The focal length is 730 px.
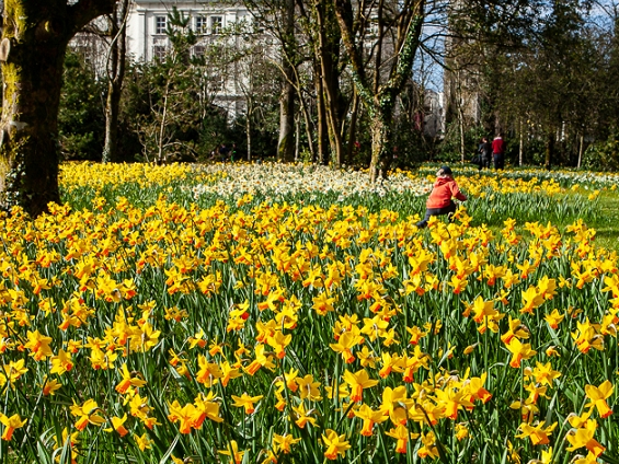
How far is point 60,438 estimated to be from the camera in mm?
2087

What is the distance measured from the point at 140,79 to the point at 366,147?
10678 millimetres

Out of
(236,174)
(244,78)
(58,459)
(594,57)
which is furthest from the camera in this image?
(244,78)

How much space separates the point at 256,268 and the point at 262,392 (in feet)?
3.83

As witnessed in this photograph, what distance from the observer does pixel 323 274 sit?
3.33 meters

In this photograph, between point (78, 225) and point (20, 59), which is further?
point (20, 59)

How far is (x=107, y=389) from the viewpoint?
235cm

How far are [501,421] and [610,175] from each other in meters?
16.9

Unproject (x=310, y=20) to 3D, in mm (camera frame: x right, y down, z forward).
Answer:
(39, -4896, 17079)

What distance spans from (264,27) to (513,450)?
63.0ft

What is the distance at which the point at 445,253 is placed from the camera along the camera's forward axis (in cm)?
282

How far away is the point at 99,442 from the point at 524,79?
1093 inches

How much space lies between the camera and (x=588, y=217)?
7.64 metres

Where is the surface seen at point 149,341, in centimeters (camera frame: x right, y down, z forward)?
(-45, 31, 207)

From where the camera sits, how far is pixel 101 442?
216 cm

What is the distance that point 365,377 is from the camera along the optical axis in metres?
1.52

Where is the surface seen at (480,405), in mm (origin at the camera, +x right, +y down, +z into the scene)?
(454, 462, 1891)

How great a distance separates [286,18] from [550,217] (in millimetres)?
12736

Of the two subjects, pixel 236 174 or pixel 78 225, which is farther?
pixel 236 174

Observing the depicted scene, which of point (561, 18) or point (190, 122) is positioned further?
point (190, 122)

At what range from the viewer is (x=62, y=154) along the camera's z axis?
2578 cm

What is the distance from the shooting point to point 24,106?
7468 mm

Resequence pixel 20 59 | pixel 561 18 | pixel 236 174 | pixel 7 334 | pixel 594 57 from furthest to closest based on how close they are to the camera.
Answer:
pixel 594 57
pixel 561 18
pixel 236 174
pixel 20 59
pixel 7 334
